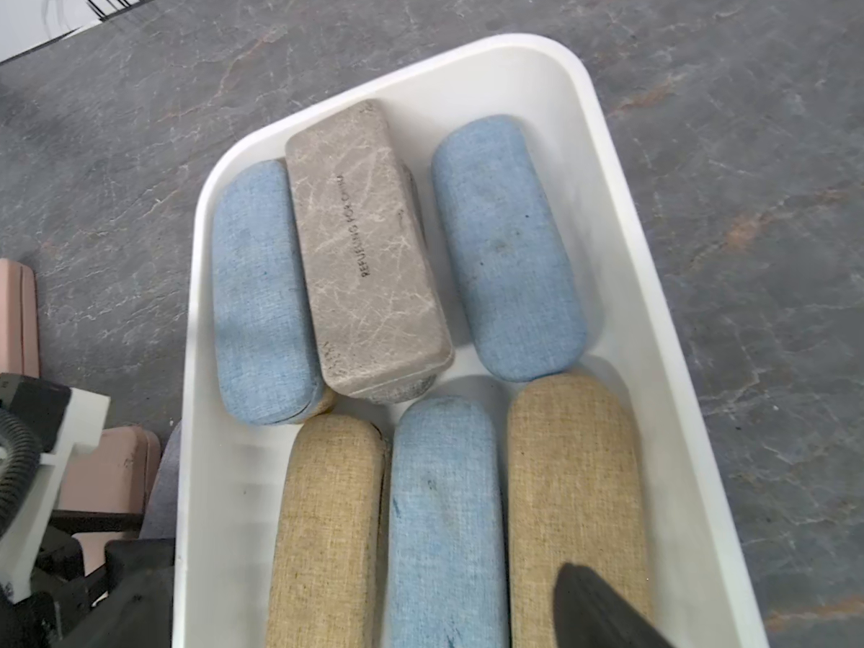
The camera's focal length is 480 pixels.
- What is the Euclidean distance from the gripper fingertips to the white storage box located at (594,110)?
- 23.0 cm
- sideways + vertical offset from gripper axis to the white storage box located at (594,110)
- right by 11.1 cm; up by 6.7 cm
